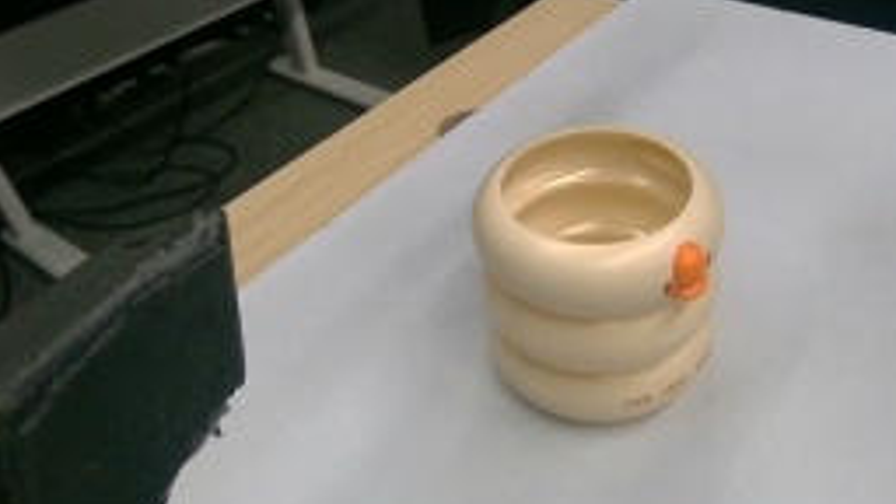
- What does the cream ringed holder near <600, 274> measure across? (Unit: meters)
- 0.088 meters
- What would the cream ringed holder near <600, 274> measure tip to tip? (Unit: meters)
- 0.127 meters
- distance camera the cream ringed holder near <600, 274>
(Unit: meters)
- 0.278 meters
